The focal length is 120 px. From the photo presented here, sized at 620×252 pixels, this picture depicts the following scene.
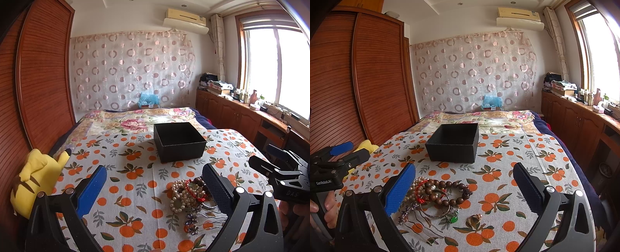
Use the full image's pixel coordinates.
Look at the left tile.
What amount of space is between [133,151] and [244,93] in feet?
6.035

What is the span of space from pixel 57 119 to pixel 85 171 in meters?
0.910

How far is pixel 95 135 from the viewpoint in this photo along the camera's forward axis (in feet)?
1.382

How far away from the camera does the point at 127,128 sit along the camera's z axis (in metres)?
1.111

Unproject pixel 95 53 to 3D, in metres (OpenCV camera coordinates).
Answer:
(-1.028, -1.358, 1.551)

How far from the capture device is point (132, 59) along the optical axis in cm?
176.1

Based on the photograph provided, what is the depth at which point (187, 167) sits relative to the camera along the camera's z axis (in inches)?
11.63

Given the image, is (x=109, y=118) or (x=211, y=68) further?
(x=211, y=68)

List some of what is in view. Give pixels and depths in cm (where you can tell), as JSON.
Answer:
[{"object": "yellow plush toy", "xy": [37, 178]}, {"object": "floral quilt", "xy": [135, 120], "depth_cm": 128.9}, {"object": "wooden wardrobe", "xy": [39, 77]}, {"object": "pearl bracelet", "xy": [179, 198]}]

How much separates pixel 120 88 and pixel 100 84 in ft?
1.244

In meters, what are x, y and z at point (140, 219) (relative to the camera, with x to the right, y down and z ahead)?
(-0.027, 0.160, 0.172)

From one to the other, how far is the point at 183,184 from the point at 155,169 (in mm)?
87

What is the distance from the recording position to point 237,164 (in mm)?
291

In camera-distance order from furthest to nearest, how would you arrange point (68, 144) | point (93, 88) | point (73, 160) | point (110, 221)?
point (93, 88)
point (68, 144)
point (73, 160)
point (110, 221)

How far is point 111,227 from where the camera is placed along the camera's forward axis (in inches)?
5.98

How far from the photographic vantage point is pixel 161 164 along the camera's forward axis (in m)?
0.306

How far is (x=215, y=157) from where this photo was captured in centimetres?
32.6

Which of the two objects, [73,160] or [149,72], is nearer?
[73,160]
